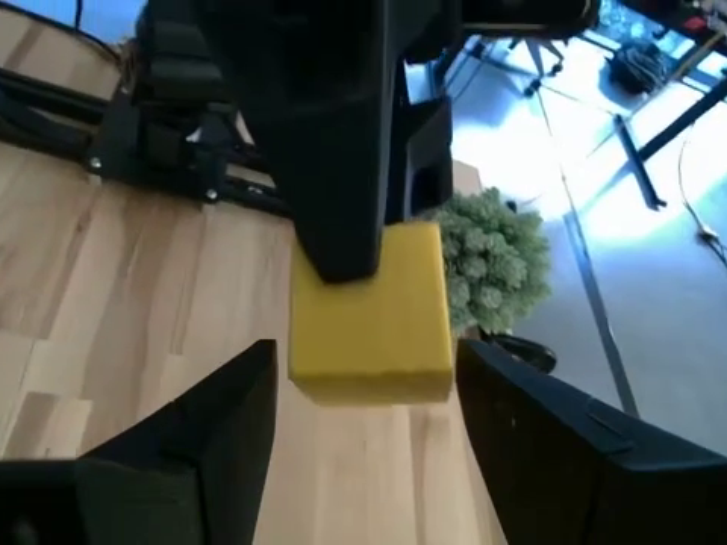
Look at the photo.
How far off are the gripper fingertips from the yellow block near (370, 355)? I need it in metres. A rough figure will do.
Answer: approx. 0.01 metres
